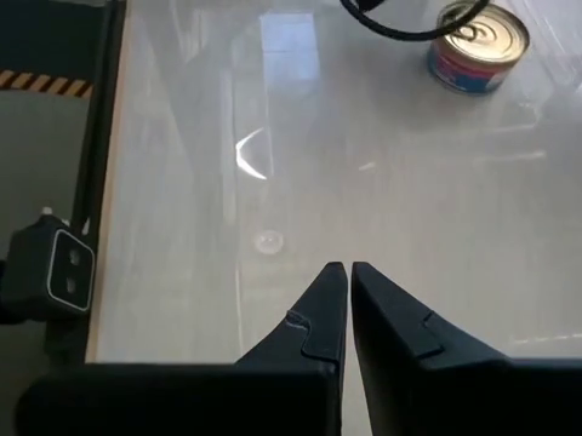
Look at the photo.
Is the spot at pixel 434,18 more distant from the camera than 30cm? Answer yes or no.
yes
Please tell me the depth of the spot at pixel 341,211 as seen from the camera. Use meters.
About 0.308m from the camera.
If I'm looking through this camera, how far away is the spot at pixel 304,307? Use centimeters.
About 7.7cm.
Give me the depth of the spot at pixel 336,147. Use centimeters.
The camera is 33.9cm from the spot at pixel 336,147.
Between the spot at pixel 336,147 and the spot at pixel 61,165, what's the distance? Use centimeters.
Roughly 122.5cm.
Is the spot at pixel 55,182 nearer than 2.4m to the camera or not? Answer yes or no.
yes
